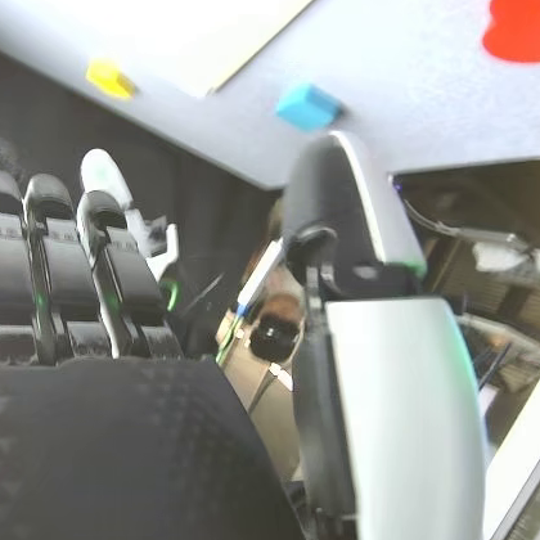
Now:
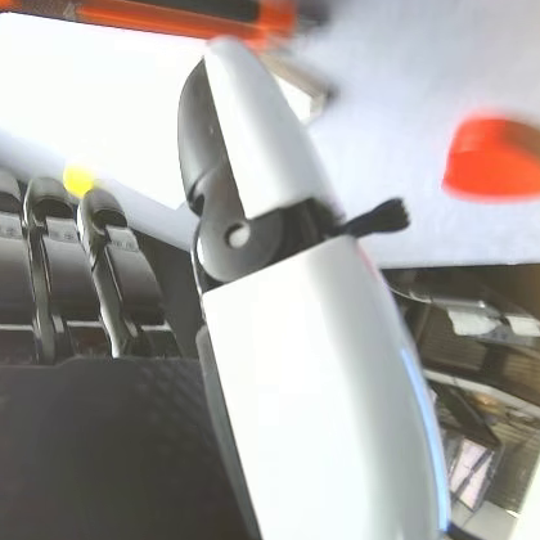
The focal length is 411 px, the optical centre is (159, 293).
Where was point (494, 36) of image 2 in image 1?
out of view
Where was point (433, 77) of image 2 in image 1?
out of view
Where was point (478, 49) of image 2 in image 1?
out of view
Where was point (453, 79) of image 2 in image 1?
out of view
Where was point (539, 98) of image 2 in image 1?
out of view
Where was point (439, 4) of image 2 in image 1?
out of view
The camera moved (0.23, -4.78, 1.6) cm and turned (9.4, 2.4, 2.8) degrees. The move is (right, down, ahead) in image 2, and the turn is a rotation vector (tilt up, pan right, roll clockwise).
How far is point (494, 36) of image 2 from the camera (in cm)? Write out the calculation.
Same point in image 1: out of view, so can't triangulate
Depth by eye ≈ 14.2 cm
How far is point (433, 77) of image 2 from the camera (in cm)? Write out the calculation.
Same point in image 1: out of view, so can't triangulate
Depth by eye ≈ 17.1 cm
